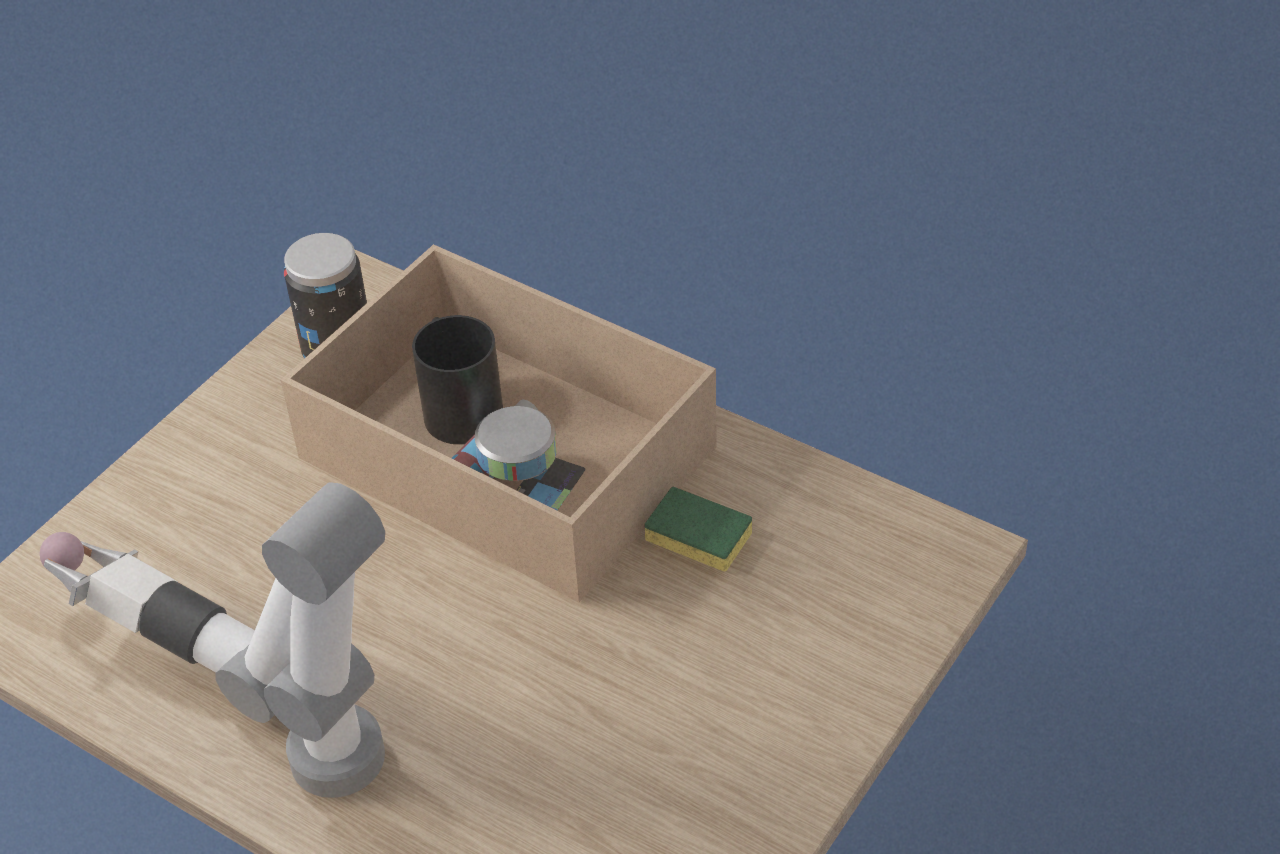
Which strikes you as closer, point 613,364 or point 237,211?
point 613,364

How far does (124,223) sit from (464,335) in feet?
5.656

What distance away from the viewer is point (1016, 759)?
275.4 cm

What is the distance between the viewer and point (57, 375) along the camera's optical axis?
11.076 ft

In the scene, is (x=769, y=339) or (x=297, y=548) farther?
(x=769, y=339)

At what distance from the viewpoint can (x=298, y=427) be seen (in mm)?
2103

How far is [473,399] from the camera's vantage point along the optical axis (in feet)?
6.903

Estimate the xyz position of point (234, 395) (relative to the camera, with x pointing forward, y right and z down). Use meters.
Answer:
(2.219, -0.462, -0.036)

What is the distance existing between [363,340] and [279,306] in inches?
54.28

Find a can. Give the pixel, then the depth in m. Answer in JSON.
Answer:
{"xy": [515, 443], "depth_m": 2.032}

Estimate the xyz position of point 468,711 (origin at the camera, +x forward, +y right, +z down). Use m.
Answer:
(1.898, -0.167, 0.277)

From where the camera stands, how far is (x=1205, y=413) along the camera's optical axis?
10.552ft

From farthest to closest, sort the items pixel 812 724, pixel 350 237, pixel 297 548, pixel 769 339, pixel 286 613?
pixel 350 237, pixel 769 339, pixel 812 724, pixel 286 613, pixel 297 548

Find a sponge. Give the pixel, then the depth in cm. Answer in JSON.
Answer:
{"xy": [698, 528], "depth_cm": 201.9}

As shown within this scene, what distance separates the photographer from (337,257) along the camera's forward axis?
2163 mm

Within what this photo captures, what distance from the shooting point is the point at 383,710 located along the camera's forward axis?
74.91 inches

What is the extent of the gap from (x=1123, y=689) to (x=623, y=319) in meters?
1.102

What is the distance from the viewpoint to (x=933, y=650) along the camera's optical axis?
193.1 cm

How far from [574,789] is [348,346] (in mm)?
583
